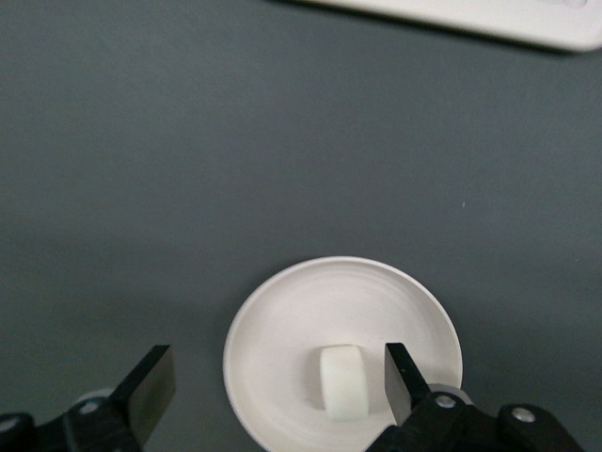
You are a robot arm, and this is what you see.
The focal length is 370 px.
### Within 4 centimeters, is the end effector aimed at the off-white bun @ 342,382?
no

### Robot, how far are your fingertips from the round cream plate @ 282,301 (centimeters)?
about 14.6 centimeters

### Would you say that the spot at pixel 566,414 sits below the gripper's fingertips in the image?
yes

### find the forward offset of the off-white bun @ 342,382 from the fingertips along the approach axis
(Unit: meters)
about 0.137 meters

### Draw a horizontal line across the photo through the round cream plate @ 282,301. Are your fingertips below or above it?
below

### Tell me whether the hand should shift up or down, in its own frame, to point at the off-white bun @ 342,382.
down

